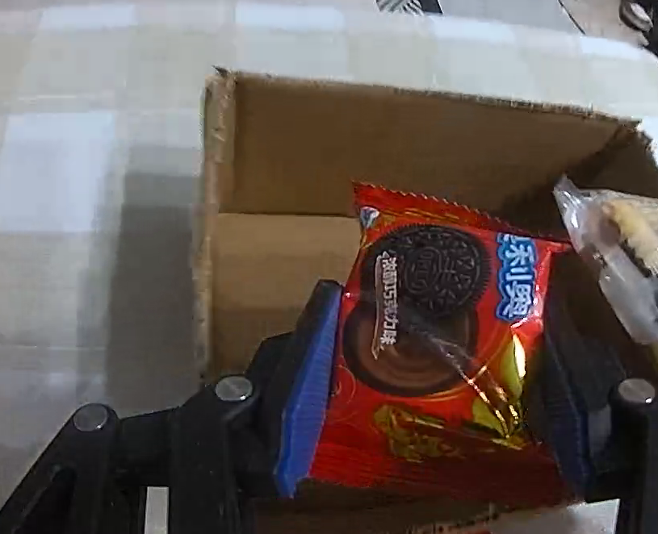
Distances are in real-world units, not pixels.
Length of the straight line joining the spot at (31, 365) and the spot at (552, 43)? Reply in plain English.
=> The vector from the spot at (31, 365) to the spot at (552, 43) has a length of 57 centimetres.
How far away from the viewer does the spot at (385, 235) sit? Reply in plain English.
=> From the viewpoint of this photo, the spot at (385, 235) is 11 centimetres away.
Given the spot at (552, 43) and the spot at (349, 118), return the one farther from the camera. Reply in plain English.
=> Of the spot at (552, 43) and the spot at (349, 118), the one farther from the camera is the spot at (552, 43).
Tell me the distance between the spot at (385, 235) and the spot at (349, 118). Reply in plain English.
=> From the spot at (385, 235) to the spot at (349, 118) it is 14 centimetres.
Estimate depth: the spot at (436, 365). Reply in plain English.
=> The z-distance from the camera to the spot at (436, 365) is 10 centimetres.
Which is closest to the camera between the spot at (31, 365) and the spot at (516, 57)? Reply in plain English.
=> Comparing how far the spot at (31, 365) and the spot at (516, 57) are from the camera, the nearer is the spot at (31, 365).
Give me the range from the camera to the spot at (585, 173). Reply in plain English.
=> The distance from the camera to the spot at (585, 173) is 27 centimetres.
